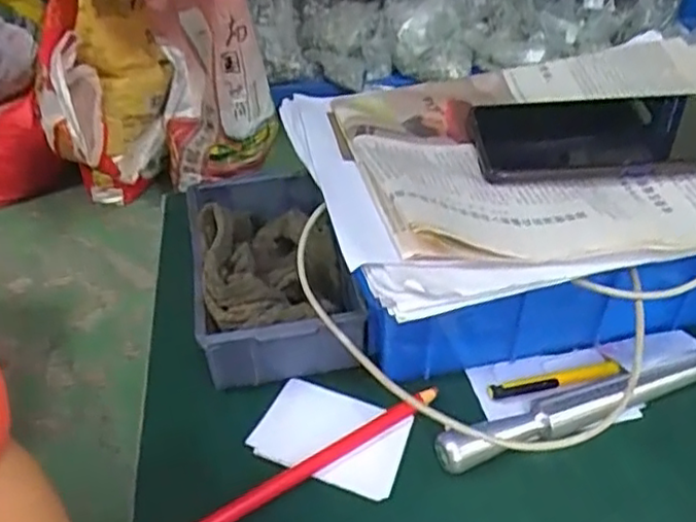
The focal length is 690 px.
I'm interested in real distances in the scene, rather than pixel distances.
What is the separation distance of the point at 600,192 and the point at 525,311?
80mm

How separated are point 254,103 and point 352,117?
4.031 feet

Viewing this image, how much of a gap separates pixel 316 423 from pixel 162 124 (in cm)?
159.0

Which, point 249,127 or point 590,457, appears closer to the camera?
point 590,457

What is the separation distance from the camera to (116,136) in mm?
1947

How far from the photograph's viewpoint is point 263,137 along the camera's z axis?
171.6 cm

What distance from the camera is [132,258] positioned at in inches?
64.95

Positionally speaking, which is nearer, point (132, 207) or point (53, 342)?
point (53, 342)

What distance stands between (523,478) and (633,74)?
0.915 feet

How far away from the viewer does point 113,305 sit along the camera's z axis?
1.575m

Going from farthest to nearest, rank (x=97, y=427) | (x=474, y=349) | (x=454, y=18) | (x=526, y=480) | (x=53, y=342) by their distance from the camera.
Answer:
(x=454, y=18) > (x=53, y=342) > (x=97, y=427) > (x=474, y=349) > (x=526, y=480)

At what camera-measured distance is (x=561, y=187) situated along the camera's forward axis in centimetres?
39.2

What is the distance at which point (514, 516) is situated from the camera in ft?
1.166

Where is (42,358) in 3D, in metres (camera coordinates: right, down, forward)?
(-0.661, 0.212, 1.535)

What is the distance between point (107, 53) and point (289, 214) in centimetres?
166.3

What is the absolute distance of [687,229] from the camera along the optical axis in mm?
363

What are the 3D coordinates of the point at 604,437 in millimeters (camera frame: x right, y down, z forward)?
(146, 100, 388)

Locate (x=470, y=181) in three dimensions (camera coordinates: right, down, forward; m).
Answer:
(0.068, -0.044, 0.387)

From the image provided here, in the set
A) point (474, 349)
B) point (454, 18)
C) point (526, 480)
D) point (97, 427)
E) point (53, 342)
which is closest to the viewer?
point (526, 480)

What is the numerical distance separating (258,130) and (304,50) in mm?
393

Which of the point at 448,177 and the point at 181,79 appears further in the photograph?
the point at 181,79

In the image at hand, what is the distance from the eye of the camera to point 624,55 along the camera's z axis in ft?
1.590

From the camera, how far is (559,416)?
1.248 ft
